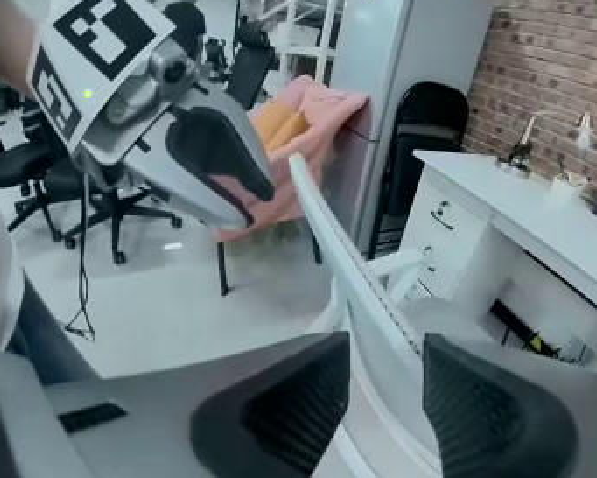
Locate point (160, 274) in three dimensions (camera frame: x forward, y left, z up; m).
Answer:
(1.343, 0.688, -0.179)

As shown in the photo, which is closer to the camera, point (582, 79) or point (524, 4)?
point (582, 79)

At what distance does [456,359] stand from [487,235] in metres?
0.78

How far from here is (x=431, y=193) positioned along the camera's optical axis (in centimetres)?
82.3

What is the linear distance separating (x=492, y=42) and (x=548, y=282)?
1.22 metres

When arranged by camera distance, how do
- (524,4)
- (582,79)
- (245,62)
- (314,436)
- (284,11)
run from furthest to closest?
(284,11) → (245,62) → (524,4) → (582,79) → (314,436)

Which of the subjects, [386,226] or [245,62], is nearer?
[386,226]

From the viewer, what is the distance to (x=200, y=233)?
5.238 feet

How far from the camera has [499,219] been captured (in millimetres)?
576

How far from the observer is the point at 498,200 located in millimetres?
573

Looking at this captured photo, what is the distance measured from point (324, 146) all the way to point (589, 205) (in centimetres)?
110.6

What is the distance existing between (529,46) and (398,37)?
0.66 m

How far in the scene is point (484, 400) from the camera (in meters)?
0.06

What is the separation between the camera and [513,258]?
34.37 inches

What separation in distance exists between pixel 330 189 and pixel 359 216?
0.943 feet

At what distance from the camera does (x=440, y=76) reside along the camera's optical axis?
3.031ft

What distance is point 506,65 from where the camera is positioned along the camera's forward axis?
826mm

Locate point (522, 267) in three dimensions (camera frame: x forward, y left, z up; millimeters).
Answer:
(868, -938, -154)

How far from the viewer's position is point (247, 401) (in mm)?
76

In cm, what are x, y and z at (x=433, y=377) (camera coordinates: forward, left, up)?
(8.5, -4.6, -5.3)

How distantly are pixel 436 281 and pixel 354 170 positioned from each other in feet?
2.12

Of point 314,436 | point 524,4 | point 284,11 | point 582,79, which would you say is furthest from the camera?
point 284,11

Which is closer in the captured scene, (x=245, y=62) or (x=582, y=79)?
(x=582, y=79)
